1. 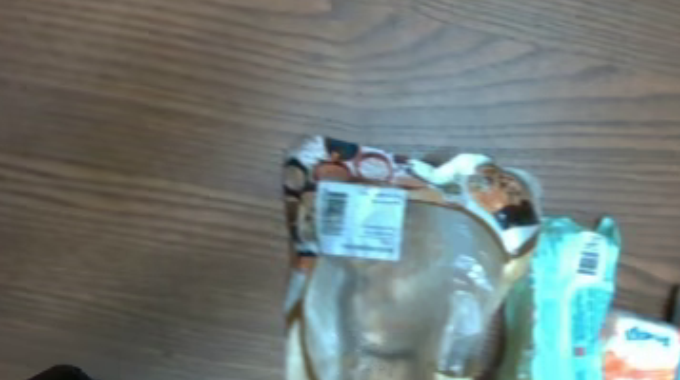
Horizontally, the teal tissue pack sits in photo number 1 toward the right.
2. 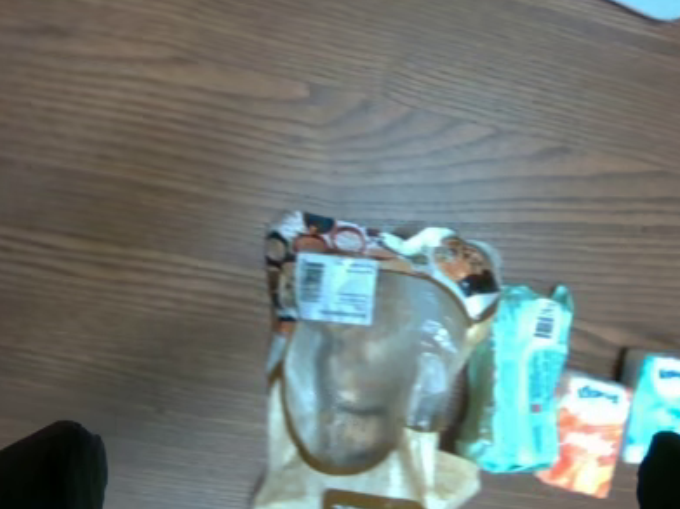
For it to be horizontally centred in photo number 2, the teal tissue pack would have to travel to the left.
